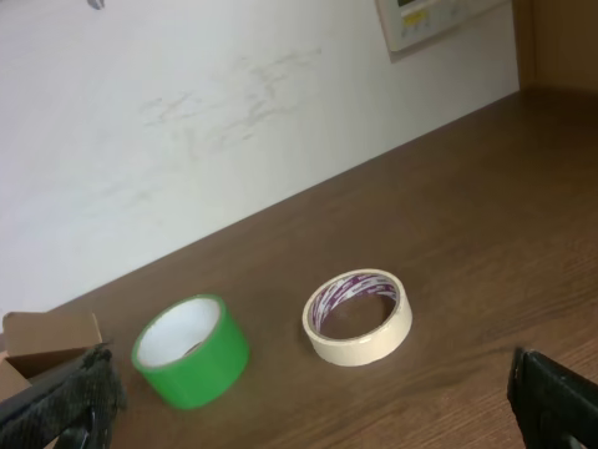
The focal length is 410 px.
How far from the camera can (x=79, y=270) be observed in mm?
611

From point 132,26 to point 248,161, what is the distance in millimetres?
224

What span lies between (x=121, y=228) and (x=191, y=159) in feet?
0.480

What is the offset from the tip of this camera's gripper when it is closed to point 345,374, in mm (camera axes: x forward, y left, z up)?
(217, -32, -82)

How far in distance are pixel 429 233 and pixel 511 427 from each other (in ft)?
0.728

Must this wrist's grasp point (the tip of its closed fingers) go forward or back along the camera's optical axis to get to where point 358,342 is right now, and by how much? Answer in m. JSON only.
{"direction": "forward", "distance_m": 0.210}

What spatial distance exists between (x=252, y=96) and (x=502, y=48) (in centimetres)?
41.3

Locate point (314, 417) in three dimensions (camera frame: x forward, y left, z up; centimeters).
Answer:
(29.2, -1.1, -13.9)

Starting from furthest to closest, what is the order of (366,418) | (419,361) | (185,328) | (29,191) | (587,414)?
(29,191) → (185,328) → (419,361) → (366,418) → (587,414)

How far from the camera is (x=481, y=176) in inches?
19.00

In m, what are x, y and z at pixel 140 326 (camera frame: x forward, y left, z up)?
(0.488, 0.188, -0.121)

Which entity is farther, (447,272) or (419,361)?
(447,272)

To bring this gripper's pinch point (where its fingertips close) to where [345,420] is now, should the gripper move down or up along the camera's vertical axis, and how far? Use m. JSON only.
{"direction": "down", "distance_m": 0.102}

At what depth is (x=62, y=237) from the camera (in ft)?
1.927

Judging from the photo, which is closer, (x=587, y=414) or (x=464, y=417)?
(x=587, y=414)

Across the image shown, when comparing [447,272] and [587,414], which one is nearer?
[587,414]

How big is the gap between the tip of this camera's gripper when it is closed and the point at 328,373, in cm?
24.0

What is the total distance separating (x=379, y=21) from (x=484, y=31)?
0.179 m

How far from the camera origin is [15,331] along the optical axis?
355mm

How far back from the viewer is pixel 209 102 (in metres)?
0.563

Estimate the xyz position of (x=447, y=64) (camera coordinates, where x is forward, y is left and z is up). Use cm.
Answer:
(62.2, -23.4, 25.2)

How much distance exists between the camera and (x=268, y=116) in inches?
23.19

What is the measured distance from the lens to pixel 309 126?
61.0 cm

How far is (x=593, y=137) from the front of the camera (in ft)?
1.510

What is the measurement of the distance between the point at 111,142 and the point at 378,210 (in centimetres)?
36.7

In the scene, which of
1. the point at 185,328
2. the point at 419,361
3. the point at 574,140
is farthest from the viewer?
the point at 574,140

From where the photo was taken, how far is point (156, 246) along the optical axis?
0.626m
